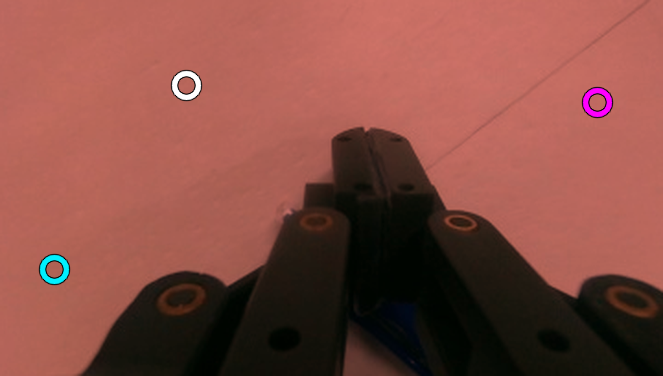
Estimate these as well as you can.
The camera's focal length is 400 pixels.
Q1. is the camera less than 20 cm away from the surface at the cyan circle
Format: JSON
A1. {"estimate": true}

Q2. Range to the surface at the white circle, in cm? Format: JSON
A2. {"estimate_cm": 11}

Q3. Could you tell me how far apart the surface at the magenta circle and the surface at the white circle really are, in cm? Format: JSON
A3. {"estimate_cm": 12}

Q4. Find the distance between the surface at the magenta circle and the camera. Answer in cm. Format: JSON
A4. {"estimate_cm": 12}

